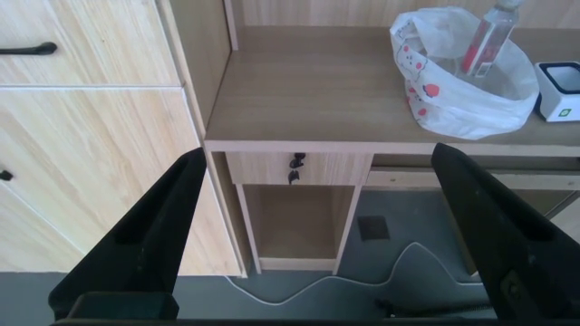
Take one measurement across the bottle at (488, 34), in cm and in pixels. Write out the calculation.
True size ≈ 5.5 cm
Endpoints: (478, 28), (504, 43)
Apparent size = √((504 - 478)² + (43 - 28)²) = 30 px
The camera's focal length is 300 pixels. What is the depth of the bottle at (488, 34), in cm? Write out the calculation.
Distance from the camera = focal length · true size / apparent size = 300 · 5.5 / 30 = 55.0 cm
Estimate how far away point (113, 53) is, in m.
0.414
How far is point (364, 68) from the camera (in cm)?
69.5
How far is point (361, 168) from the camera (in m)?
0.618
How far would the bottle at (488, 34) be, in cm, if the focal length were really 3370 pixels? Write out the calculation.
Distance from the camera = focal length · true size / apparent size = 3370 · 5.5 / 30 = 617.8 cm
